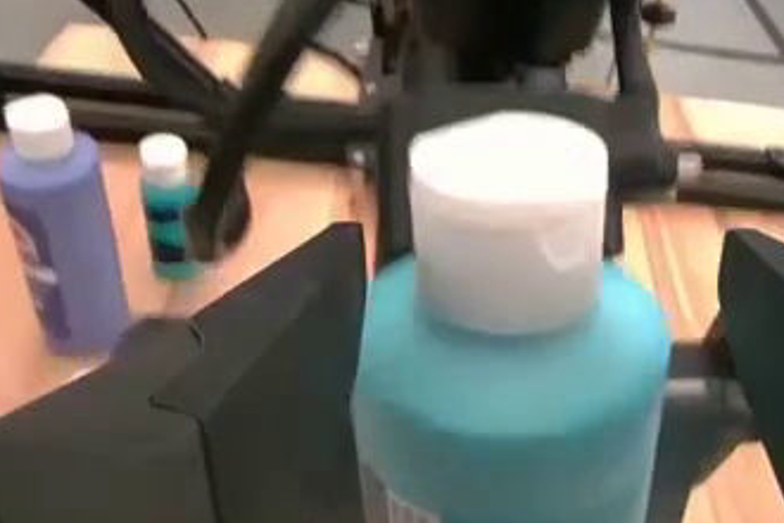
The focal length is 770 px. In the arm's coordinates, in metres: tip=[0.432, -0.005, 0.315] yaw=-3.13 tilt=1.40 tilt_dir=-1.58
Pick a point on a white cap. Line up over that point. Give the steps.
White cap: pixel (507, 215)
Where the gripper would land: (557, 310)
Offset right in the picture ≈ -0.010 m
Offset up in the picture ≈ 0.003 m
Picture right, in the arm's axes = (cos(yaw), sin(yaw)) = (cos(-3.13), sin(-3.13)) = (-1.000, -0.012)
Picture up, in the arm's axes = (-sin(yaw), cos(yaw)) = (0.012, -1.000)
Move = offset right · picture right + offset up · picture up = -0.010 · (-1.000, -0.012) + 0.003 · (0.012, -1.000) = (0.010, -0.003) m
Goal = tip + move = (0.432, -0.005) + (0.010, -0.003) = (0.442, -0.008) m
Length of the move = √(0.010² + (-0.003)²) = 0.010 m
Lined up before the move (within 0.02 m)? 0.010 < 0.02, so yes
